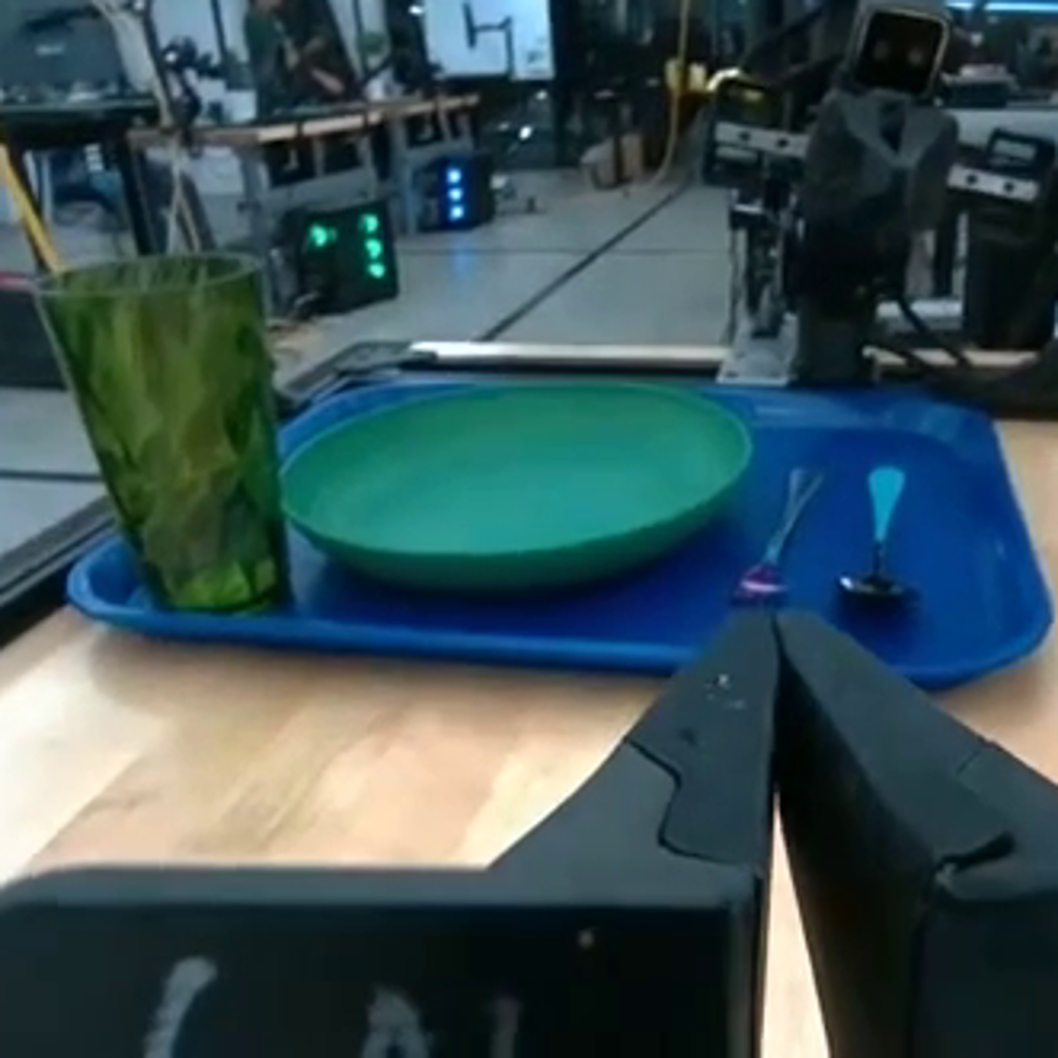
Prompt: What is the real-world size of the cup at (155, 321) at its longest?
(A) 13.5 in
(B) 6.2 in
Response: B

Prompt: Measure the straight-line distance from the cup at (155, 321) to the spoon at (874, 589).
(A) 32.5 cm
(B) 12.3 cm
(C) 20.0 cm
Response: A

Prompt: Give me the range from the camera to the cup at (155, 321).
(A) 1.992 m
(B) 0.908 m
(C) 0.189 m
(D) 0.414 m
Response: D

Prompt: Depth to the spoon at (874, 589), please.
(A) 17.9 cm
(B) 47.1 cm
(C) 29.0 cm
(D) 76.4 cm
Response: B

